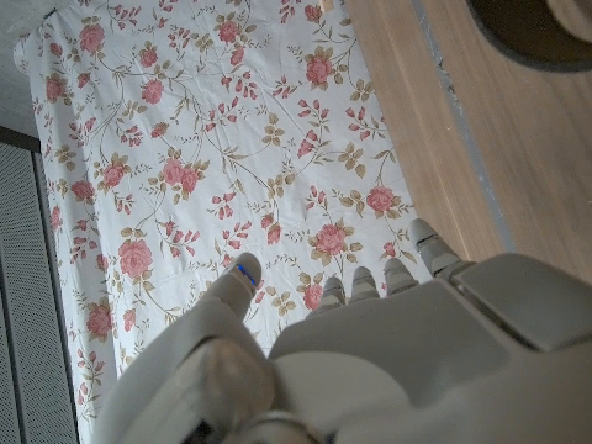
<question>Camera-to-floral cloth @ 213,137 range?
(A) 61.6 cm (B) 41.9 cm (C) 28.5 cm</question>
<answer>A</answer>
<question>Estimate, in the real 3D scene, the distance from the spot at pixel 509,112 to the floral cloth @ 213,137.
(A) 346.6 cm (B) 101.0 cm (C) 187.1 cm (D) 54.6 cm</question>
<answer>D</answer>
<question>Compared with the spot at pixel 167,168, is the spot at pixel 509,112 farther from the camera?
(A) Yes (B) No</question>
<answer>B</answer>
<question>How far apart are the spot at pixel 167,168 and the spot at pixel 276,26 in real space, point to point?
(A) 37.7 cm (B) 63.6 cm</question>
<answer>A</answer>
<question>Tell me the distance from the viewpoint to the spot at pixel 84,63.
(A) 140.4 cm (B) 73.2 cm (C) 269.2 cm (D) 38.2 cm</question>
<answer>B</answer>
